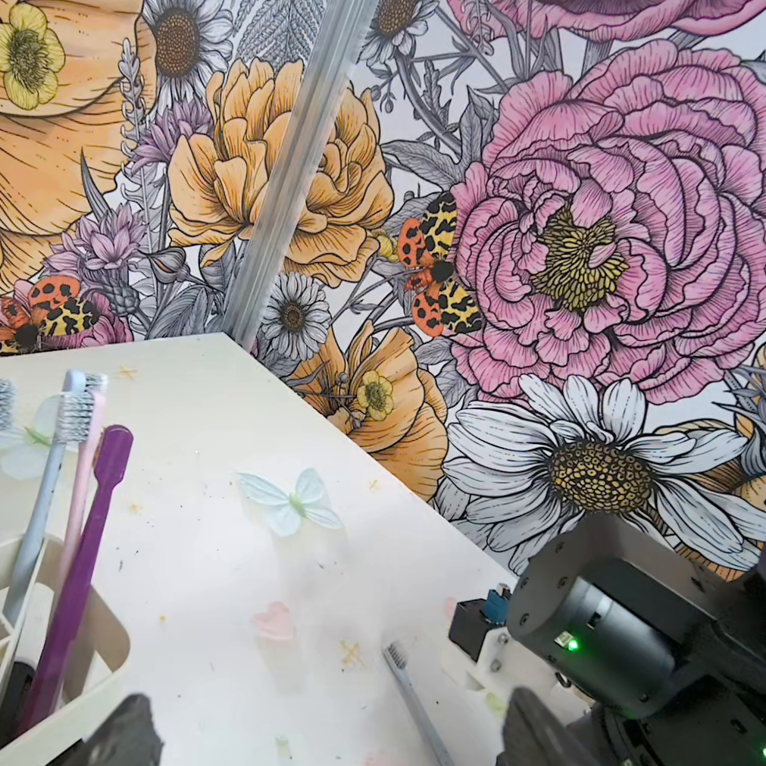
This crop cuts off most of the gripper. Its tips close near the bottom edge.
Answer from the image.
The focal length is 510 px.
Tell me the along-axis distance from the gripper's tips to the purple handle at 114,451. Tell me briefly.
Answer:
5.2 in in the pointing direction.
Must the jaws be moved left so they line up with the purple handle at 114,451?
Answer:
Yep
